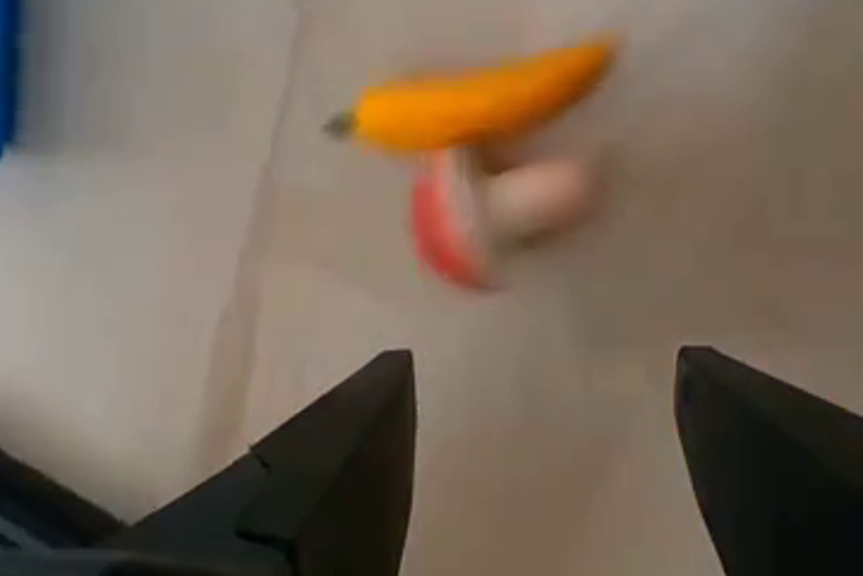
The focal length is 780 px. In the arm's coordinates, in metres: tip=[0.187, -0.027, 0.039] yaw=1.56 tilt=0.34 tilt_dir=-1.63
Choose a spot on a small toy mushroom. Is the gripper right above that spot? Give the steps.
Small toy mushroom: pixel (480, 214)
Going straight down, the gripper lands at: (609, 269)
Gap right in the picture ≈ -0.021 m
Gap up in the picture ≈ 0.014 m
Picture right, in the arm's axes = (cos(yaw), sin(yaw)) = (cos(1.56), sin(1.56)) = (0.011, 1.000)
Picture up, in the arm's axes = (-sin(yaw), cos(yaw)) = (-1.000, 0.011)
Move = gap right × picture right + gap up × picture up = -0.021 × (0.011, 1.000) + 0.014 × (-1.000, 0.011) = (-0.014, -0.021) m
Goal = tip + move = (0.187, -0.027) + (-0.014, -0.021) = (0.173, -0.048) m
Distance to move = √((-0.014)² + (-0.021)²) = 0.025 m
Lined up (within 0.02 m)? 0.025 ≥ 0.02, so no
